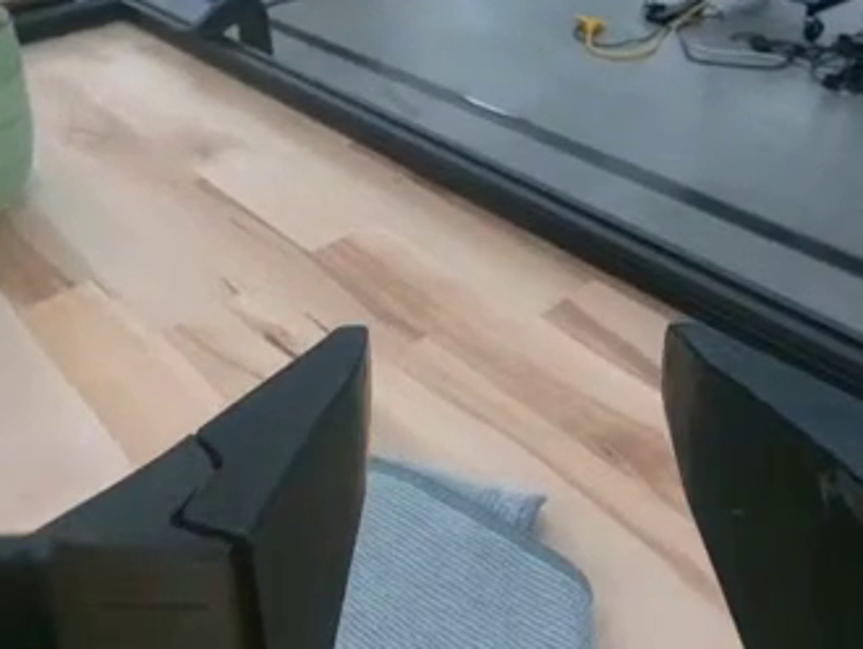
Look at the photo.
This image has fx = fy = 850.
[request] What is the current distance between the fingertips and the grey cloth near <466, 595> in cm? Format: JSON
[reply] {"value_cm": 17.7}
